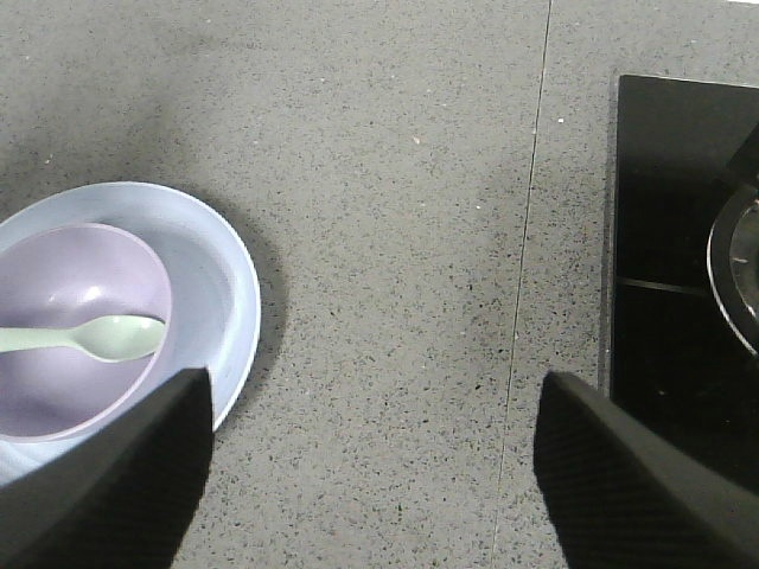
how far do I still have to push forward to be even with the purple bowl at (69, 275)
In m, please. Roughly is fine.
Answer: 0.28
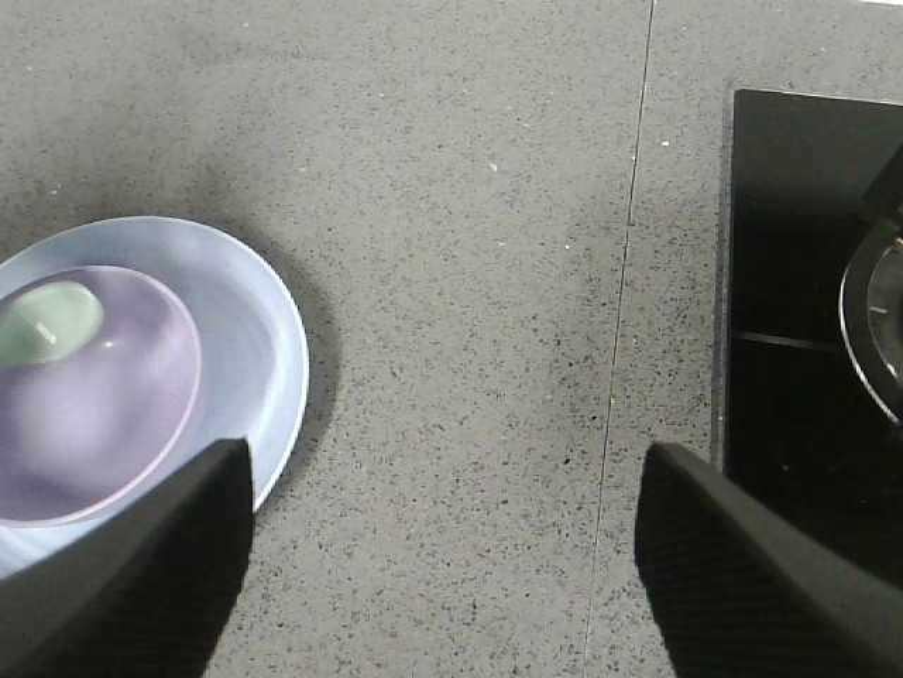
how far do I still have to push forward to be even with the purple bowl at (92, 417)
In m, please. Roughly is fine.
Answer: 0.24
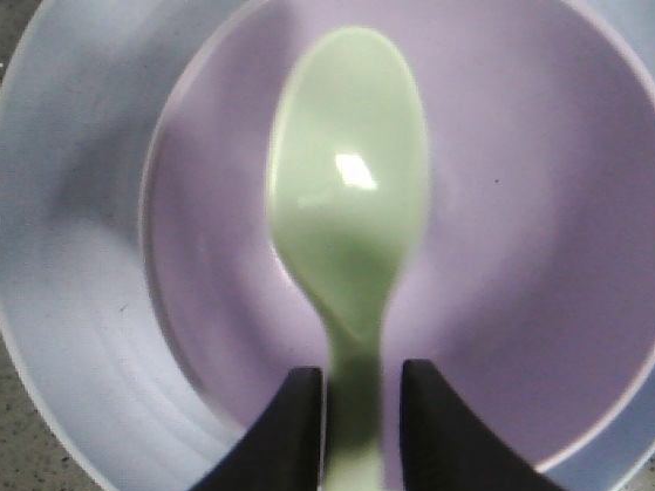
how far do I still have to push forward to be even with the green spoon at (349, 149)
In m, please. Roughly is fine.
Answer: 0.03
